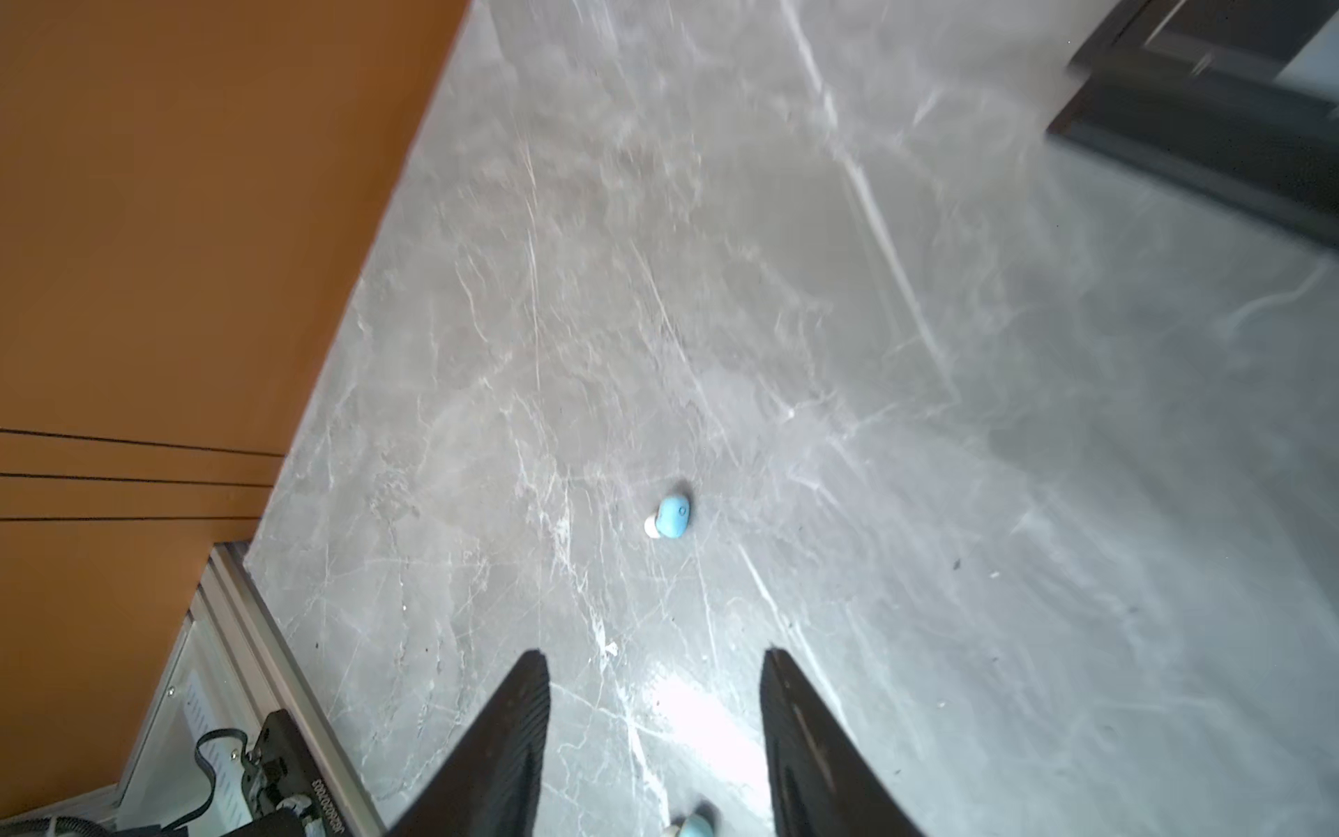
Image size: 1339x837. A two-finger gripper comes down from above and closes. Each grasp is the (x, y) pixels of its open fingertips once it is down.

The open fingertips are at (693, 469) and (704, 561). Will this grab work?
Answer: No

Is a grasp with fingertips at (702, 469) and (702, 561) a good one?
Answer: No

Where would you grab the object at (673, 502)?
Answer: [[666, 467], [684, 570]]

